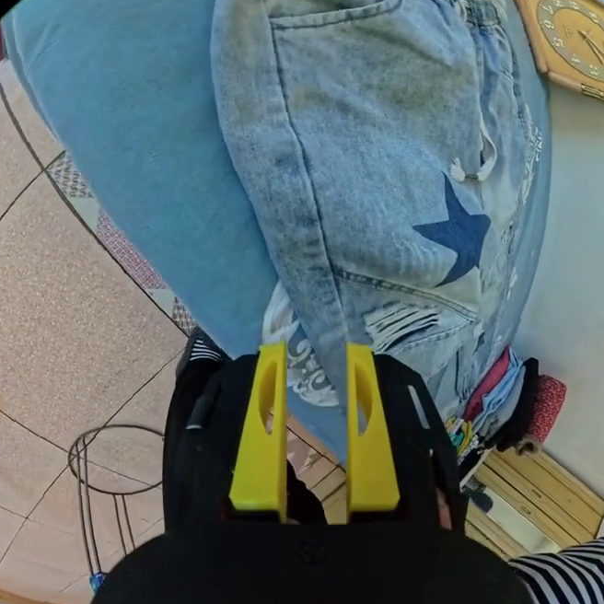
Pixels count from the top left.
[INFO] camera range to the spot at pixel (x=504, y=365): 1040 mm.
[INFO] farther from viewpoint the spot at pixel (x=532, y=411) vs the spot at pixel (x=387, y=569): The spot at pixel (x=532, y=411).
[INFO] camera range to the spot at pixel (x=511, y=362): 1049 mm.
